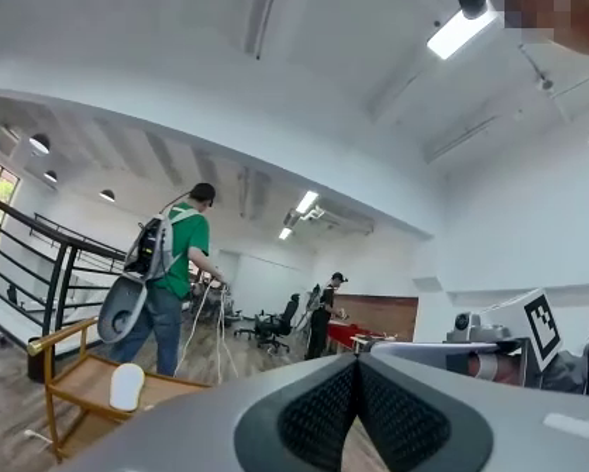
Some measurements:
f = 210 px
Is the point at <409, 324> or the point at <276, 343> the nearer one?
a) the point at <276, 343>
b) the point at <409, 324>
b)
How far is the point at <409, 324> away from the point at <396, 135>?
a) 426 cm
b) 251 cm
b)
depth of the point at <396, 135>
a) 1430 cm
b) 419 cm
c) 227 cm
d) 774 cm
c)
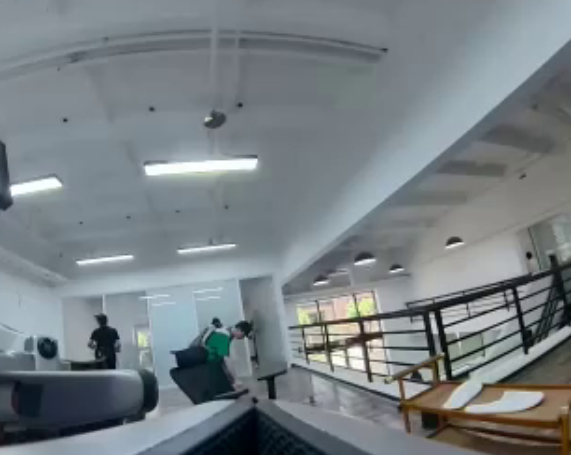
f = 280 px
Is the point at <433, 155> or the point at <133, 334> the nearer one?
a) the point at <433, 155>
b) the point at <133, 334>
a)
How far is the point at <415, 200> away from the point at <206, 301>?
a) 344 cm
b) 552 cm
b)
depth of the point at <394, 34>
a) 233 cm
b) 1944 cm
c) 473 cm
d) 959 cm
a)
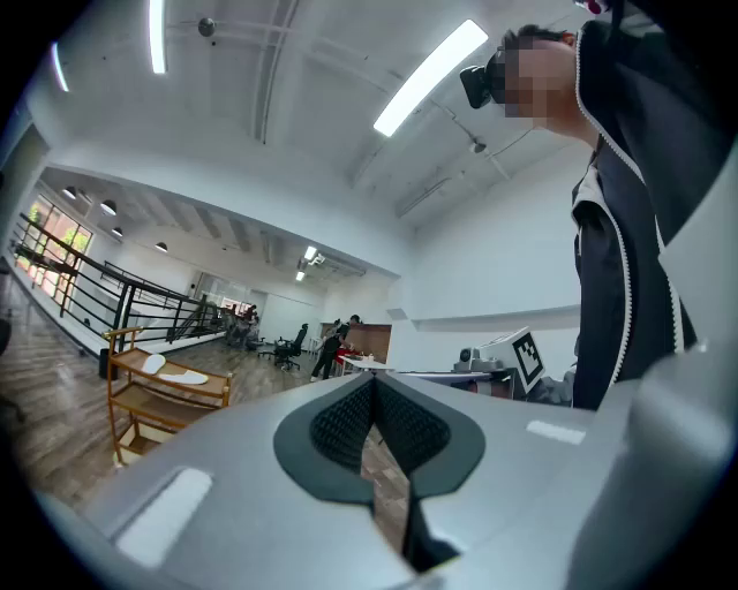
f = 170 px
Is the point at <246, 252> or the point at <509, 353> the nearer one?
a) the point at <246, 252>
b) the point at <509, 353>
b)
How far is the point at <430, 326> away from the point at <507, 228>?
a) 435 cm
b) 743 cm
c) 149 cm
d) 255 cm
c)
depth of the point at <421, 368>
a) 613 cm
b) 362 cm
c) 214 cm
c)
